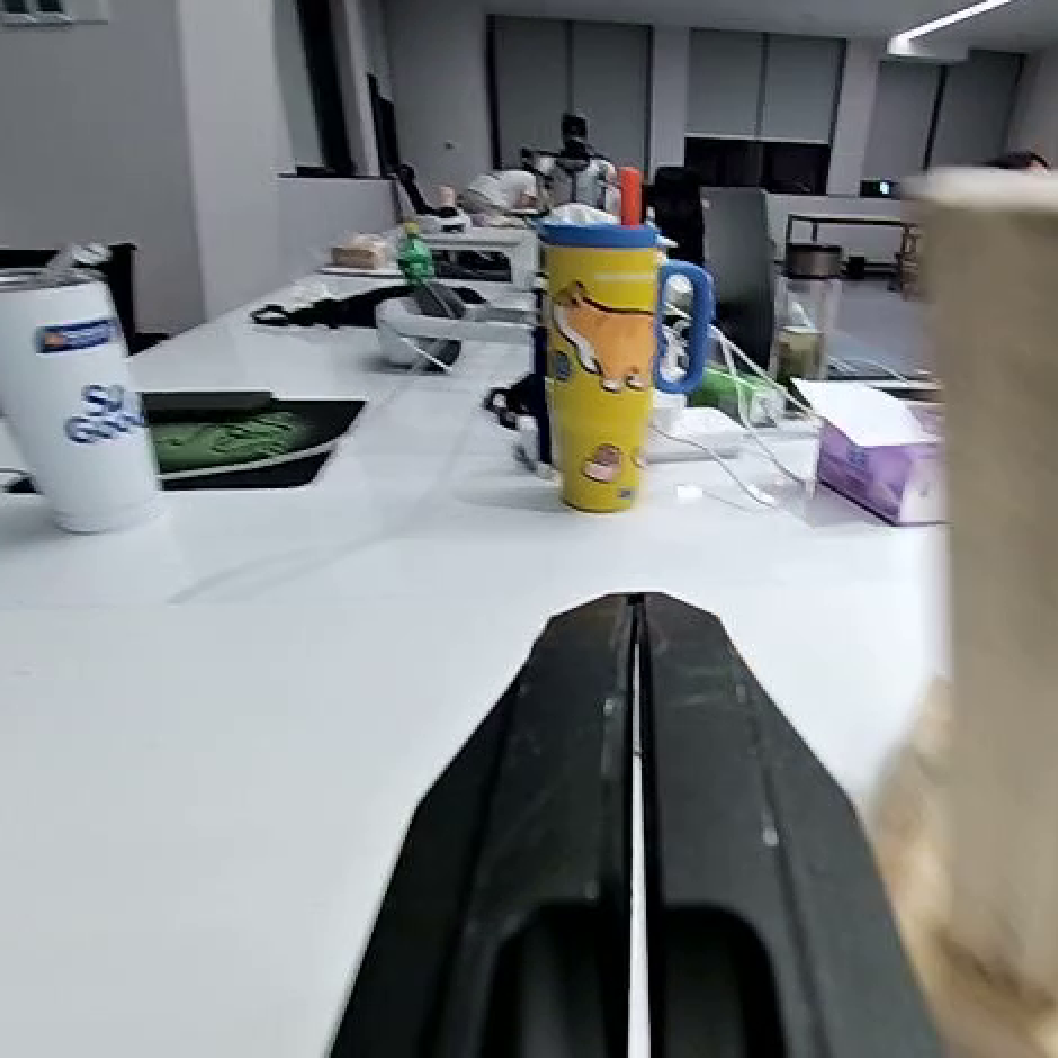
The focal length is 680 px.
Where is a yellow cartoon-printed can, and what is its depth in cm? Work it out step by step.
Location: (604, 275)
Edge pixels: (625, 227), (637, 492)
Span in the image = √((637 - 625)² + (492 - 227)²) = 265 px
True span ≈ 19.4 cm
Depth = focal length × true span / span in the image = 680 × 19.4 / 265 = 49.8 cm
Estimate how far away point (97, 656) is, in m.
0.36
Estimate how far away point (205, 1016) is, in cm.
20.4
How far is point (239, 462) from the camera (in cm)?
61.2
